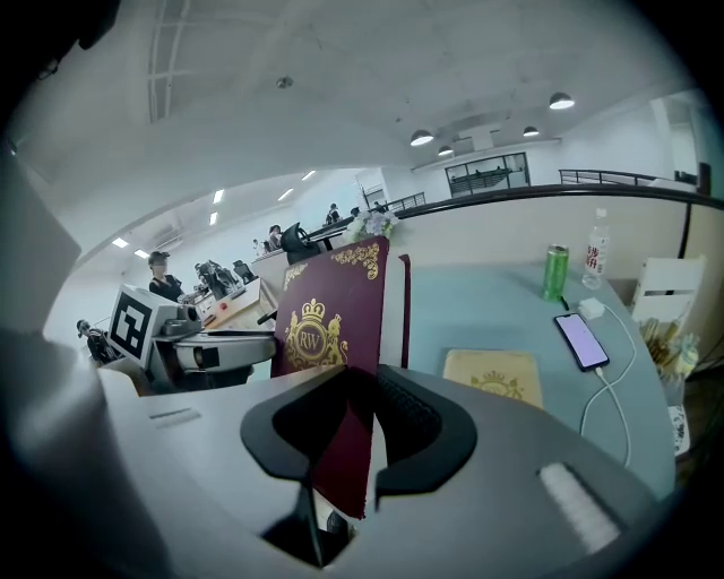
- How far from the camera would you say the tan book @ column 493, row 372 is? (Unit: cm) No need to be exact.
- Its depth is about 22 centimeters.
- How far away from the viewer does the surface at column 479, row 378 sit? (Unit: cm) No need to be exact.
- The depth is 23 centimeters.
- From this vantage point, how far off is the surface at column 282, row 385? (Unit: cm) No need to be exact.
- Estimated at 7 centimeters.
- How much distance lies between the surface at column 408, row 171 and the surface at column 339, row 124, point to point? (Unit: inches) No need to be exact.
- Approximately 150 inches.
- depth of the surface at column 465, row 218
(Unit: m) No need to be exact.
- About 0.56 meters.
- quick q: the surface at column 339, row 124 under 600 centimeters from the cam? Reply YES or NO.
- YES
